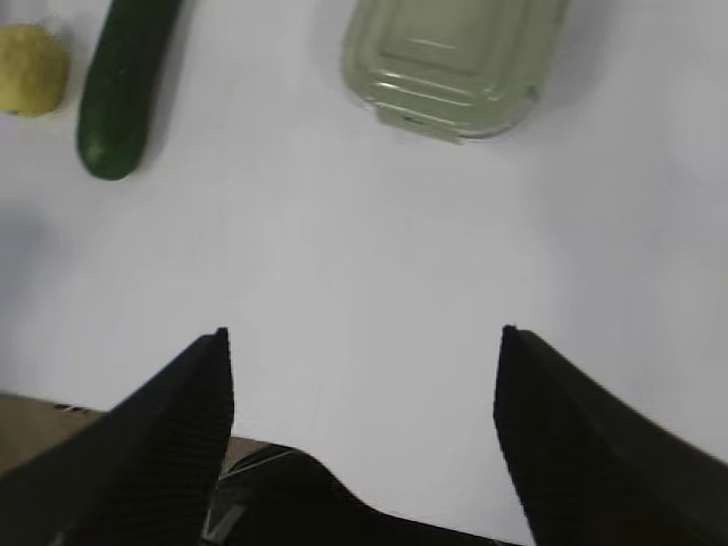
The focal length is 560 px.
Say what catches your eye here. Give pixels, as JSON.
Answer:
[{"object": "sage-lidded clear lunch box", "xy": [455, 58]}]

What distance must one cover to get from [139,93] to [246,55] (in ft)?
0.25

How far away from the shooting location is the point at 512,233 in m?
0.32

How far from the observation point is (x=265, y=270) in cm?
36.0

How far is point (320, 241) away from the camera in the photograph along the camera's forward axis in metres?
0.35

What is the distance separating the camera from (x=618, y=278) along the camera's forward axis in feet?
0.97

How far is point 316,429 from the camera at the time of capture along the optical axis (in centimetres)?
33.5

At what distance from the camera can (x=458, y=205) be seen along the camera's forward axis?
1.076 ft

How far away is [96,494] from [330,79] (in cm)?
33.3

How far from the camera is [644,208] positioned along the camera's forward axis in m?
0.30

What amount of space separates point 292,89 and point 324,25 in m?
0.05

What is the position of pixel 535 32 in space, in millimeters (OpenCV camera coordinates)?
(80, -104, 266)

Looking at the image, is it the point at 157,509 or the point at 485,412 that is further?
the point at 485,412

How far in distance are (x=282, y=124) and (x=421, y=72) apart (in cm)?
12.4

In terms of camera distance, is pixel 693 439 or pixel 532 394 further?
pixel 693 439

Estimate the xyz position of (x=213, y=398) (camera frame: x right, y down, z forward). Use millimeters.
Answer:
(-29, 28, 107)

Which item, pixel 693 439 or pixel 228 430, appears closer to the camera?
pixel 228 430

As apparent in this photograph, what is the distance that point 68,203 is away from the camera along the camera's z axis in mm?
416
